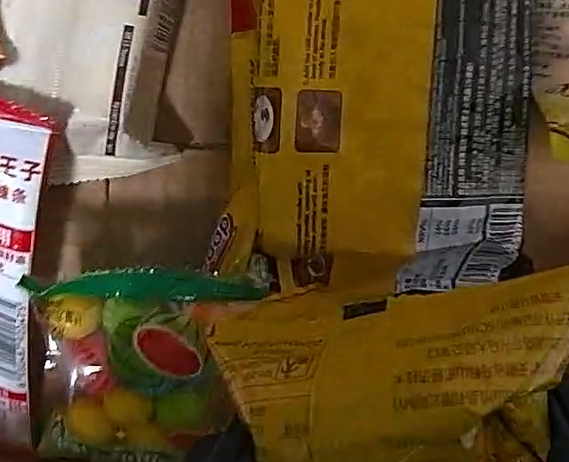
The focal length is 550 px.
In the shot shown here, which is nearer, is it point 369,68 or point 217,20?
point 369,68

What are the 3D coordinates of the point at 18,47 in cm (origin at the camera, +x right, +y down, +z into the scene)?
(-7.4, -4.8, 13.0)

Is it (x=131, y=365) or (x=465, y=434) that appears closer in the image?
(x=465, y=434)

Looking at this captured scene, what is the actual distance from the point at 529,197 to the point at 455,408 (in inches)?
5.23

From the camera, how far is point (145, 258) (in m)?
0.18

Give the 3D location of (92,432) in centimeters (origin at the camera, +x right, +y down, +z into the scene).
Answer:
(-6.3, 6.1, 15.8)

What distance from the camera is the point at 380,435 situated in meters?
0.09

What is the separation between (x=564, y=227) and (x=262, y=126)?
0.14m

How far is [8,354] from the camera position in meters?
0.16

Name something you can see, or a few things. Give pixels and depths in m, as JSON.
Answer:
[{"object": "long yellow-and-black pack", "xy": [353, 38], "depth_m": 0.139}, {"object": "crinkled yellow packet", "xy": [424, 438], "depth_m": 0.091}, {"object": "fruit-candy bag", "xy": [122, 367], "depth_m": 0.151}]

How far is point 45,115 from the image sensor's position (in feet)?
0.45

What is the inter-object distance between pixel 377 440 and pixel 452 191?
3.39 inches

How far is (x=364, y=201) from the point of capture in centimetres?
15.1

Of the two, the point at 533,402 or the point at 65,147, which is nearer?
the point at 533,402

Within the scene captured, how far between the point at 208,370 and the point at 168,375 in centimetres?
1.2

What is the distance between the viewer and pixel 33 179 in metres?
0.14

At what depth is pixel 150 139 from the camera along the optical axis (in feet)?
0.52

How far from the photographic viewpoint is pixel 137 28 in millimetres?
138
